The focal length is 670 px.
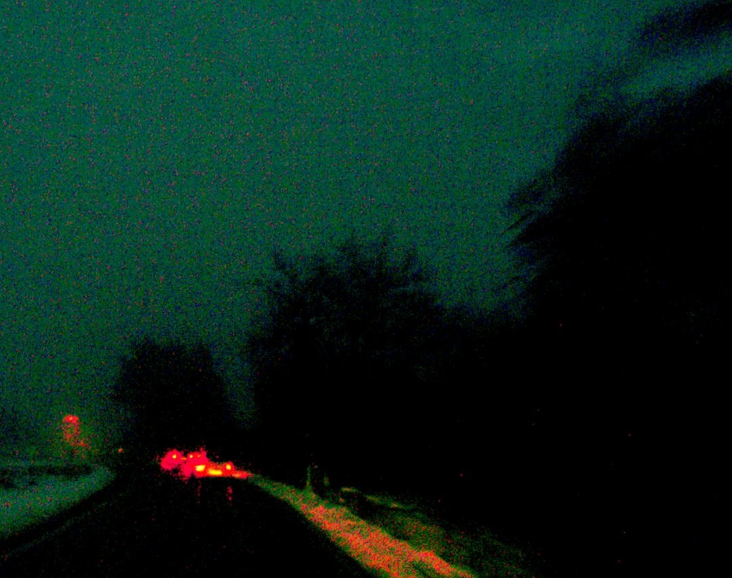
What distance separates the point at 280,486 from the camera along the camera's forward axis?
22342 millimetres

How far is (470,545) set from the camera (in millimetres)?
7154

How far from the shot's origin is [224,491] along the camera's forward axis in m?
25.4

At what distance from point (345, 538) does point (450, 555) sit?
2676 mm

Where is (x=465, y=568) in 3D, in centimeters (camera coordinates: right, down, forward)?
(112, 302, 717)

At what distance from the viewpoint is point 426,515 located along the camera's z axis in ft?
29.8

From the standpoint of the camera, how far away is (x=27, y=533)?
1104 cm

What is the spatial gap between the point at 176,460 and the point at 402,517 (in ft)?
110

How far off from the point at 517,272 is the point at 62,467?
2952 cm

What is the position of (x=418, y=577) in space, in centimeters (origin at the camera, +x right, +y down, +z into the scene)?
(59, 302, 684)

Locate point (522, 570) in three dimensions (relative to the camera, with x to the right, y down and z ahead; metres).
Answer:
(1.42, 2.49, 5.96)

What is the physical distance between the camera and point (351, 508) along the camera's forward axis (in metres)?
13.5

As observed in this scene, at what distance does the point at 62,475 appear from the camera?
27.3 meters

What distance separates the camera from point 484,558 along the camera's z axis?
6769 millimetres

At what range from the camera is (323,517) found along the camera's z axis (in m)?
12.7
